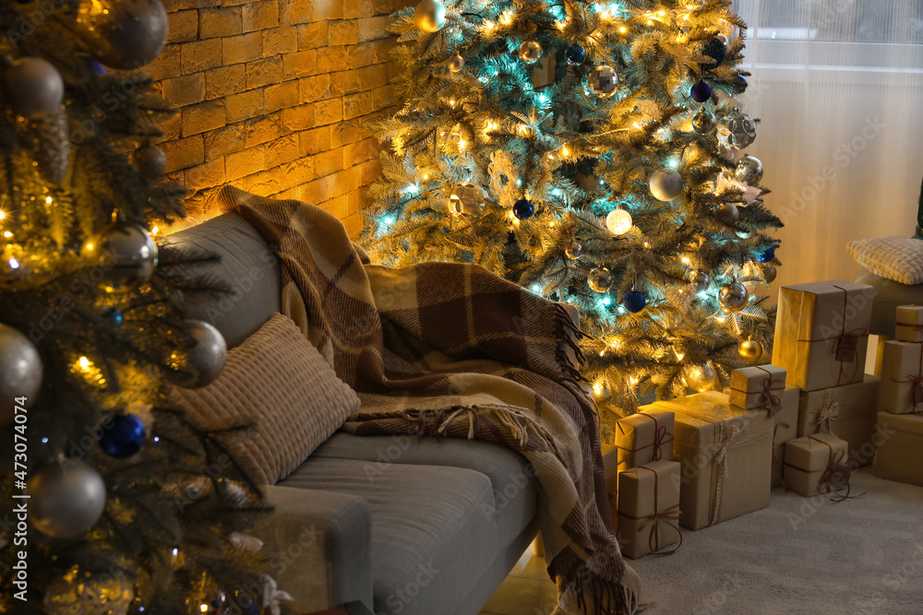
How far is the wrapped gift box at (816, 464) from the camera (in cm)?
270.3
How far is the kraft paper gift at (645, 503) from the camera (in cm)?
237.1
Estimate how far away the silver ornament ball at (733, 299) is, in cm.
288.9
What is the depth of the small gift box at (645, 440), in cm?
239.1
